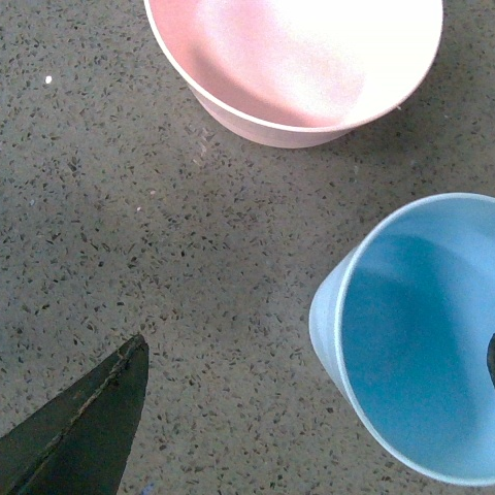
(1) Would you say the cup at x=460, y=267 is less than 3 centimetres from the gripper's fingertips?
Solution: no
